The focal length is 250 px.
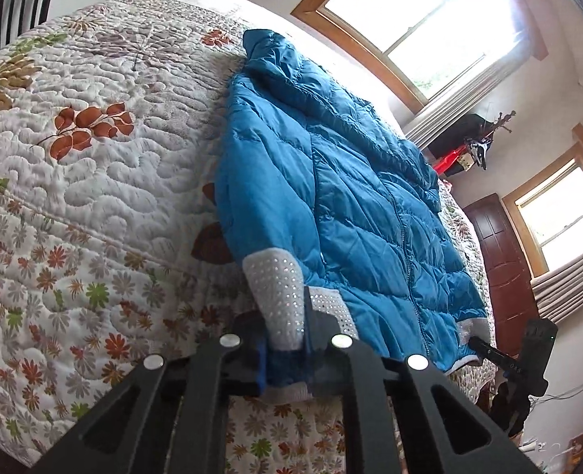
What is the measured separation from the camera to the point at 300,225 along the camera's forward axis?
0.165 m

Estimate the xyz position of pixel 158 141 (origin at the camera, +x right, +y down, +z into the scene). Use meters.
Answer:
(-0.105, -0.076, 0.166)

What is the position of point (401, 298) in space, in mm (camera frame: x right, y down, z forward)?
(102, 57, 210)

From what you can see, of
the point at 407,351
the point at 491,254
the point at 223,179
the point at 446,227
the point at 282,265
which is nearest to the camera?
the point at 282,265

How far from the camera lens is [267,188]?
13.6 cm

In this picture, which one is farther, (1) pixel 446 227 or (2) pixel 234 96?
(1) pixel 446 227

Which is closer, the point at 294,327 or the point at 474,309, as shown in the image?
the point at 294,327

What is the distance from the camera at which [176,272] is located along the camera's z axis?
134 mm

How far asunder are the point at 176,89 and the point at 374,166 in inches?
11.23

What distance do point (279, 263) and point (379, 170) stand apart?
301 mm

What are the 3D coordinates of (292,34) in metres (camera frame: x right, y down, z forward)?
(0.008, -0.753, 0.699)

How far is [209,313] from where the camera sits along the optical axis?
13.4cm

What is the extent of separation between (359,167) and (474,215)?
9.135 feet

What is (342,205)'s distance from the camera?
0.220 meters

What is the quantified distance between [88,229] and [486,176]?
3204mm

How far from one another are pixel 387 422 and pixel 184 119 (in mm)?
244

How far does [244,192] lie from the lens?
4.98 inches

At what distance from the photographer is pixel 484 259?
6.456ft

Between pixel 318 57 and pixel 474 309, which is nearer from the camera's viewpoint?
pixel 474 309

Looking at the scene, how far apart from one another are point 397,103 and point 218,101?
88.24 inches

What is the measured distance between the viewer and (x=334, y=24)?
4.478 ft

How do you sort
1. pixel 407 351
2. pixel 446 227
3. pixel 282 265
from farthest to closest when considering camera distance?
pixel 446 227
pixel 407 351
pixel 282 265

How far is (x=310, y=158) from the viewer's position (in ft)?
0.774
